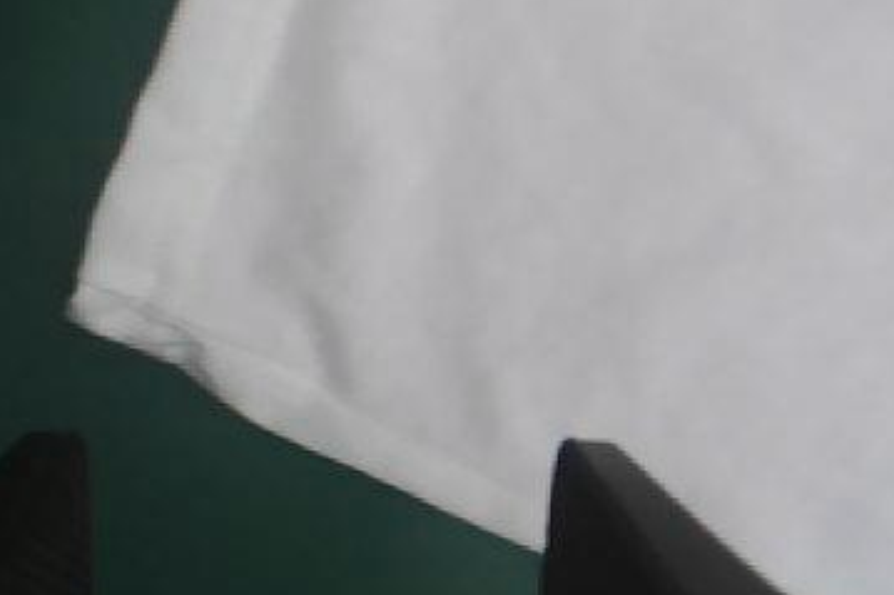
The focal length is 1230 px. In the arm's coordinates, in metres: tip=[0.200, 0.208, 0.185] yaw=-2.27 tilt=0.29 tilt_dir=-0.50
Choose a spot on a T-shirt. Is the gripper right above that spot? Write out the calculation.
T-shirt: at (658, 85)
Spot straight below the gripper: (346, 334)
Offset right in the picture ≈ 0.054 m
Offset up in the picture ≈ 0.046 m
Picture right, in the arm's axes = (cos(yaw), sin(yaw)) = (cos(-2.27), sin(-2.27)) = (-0.644, -0.765)
Picture up, in the arm's axes = (-sin(yaw), cos(yaw)) = (0.765, -0.644)
Move = offset right × picture right + offset up × picture up = 0.054 × (-0.644, -0.765) + 0.046 × (0.765, -0.644) = (0.000, -0.071) m
Goal = tip + move = (0.200, 0.208) + (0.000, -0.071) = (0.200, 0.137) m
Length of the move = √(0.000² + (-0.071)²) = 0.071 m
Lined up (within 0.02 m)? 0.071 ≥ 0.02, so no
